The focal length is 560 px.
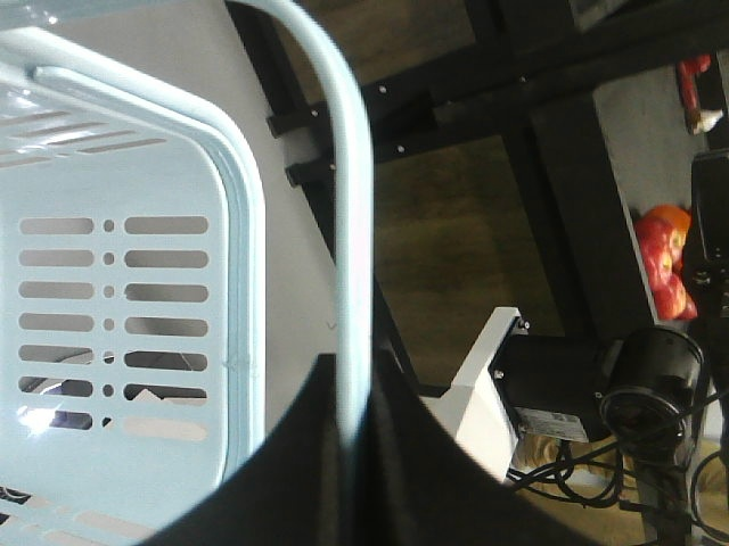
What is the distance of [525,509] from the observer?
0.203ft

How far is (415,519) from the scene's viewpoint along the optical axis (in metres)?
0.06

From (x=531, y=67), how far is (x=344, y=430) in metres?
0.91

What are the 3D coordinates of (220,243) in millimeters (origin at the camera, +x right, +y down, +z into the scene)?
(-62, -3, 261)

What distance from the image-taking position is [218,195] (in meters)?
0.26

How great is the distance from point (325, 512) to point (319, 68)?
7.3cm

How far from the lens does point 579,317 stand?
1.07 m

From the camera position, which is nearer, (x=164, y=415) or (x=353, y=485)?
(x=353, y=485)

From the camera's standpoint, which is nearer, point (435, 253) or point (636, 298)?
point (636, 298)

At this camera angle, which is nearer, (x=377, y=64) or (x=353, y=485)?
(x=353, y=485)

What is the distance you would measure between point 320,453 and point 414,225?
3.726 feet

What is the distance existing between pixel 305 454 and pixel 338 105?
0.06 m

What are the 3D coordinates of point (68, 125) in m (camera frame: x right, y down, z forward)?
(-0.114, -0.051, 0.226)

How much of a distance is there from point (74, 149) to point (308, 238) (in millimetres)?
1100

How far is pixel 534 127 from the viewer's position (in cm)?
93.7

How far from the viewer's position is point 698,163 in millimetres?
362

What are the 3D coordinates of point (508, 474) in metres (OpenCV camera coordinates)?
(0.140, 0.203, 0.510)

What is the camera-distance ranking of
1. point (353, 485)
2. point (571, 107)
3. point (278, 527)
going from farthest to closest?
1. point (571, 107)
2. point (353, 485)
3. point (278, 527)

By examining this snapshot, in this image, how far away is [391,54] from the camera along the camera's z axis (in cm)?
103.3

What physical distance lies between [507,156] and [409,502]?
0.99 meters

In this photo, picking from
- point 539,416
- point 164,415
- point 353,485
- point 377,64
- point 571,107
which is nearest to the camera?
point 353,485

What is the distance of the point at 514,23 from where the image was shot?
0.88 metres

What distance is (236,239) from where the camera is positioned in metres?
0.26
